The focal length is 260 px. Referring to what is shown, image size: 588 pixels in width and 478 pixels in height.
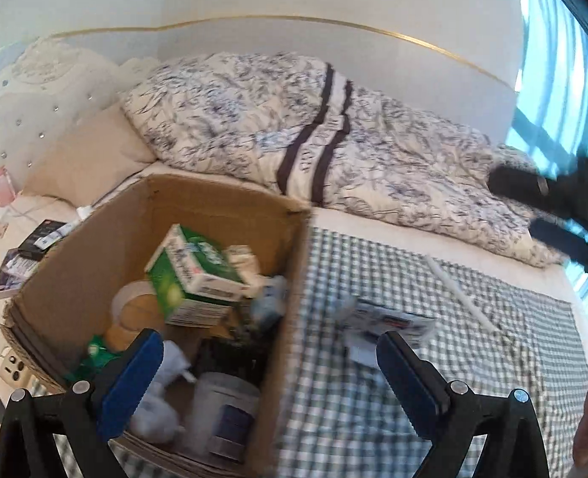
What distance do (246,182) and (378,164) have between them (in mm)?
367

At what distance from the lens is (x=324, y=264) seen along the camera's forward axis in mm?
442

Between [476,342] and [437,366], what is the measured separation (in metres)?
0.113

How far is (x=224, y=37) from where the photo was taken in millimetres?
1057

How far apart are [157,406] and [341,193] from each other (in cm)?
53.6

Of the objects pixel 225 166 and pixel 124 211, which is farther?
pixel 225 166

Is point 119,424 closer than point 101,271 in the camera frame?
Yes

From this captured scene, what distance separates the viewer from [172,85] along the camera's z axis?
636mm

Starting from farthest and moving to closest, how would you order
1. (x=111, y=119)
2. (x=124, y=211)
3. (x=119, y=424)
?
(x=111, y=119) > (x=124, y=211) > (x=119, y=424)

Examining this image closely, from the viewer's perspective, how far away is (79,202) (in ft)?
1.514

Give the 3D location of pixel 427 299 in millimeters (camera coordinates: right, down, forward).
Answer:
(233, 99, 402)

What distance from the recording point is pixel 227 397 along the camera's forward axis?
0.188 meters

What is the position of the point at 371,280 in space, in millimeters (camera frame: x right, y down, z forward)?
(132, 69, 423)

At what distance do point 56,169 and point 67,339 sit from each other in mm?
612

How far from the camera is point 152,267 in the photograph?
10.99 inches

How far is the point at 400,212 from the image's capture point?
22.38 inches

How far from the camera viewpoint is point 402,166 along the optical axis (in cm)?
71.2
